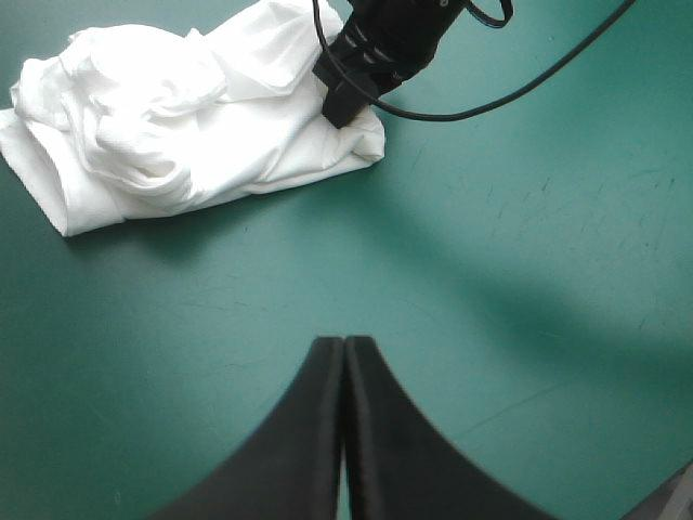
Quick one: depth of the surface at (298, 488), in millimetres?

about 64 mm

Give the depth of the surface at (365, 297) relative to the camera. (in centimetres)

about 38 cm

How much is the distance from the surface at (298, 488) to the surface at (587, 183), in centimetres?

about 45 cm

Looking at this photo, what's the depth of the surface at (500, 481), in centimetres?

about 34 cm

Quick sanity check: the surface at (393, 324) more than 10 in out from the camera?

yep

